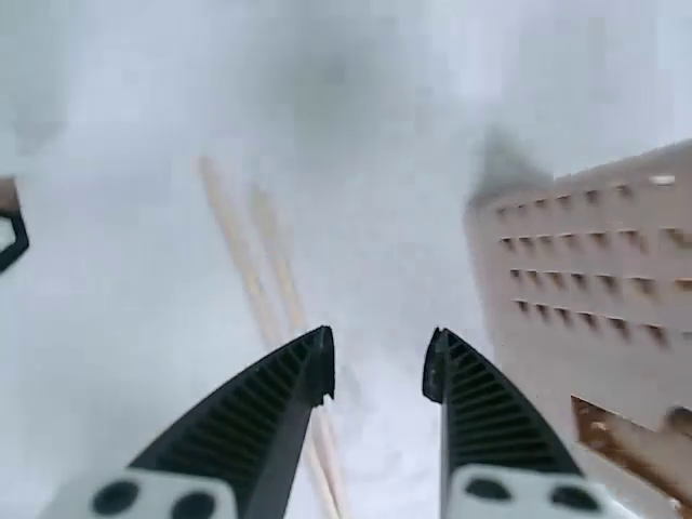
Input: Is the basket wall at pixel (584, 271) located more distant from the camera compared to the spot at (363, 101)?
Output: No.
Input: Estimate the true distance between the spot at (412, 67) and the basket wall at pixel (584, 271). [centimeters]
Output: 15.0cm.
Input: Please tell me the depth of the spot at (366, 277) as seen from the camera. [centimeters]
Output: 25.9cm.
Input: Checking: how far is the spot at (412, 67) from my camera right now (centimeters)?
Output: 27.1cm.
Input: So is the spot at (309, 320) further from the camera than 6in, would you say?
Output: Yes.
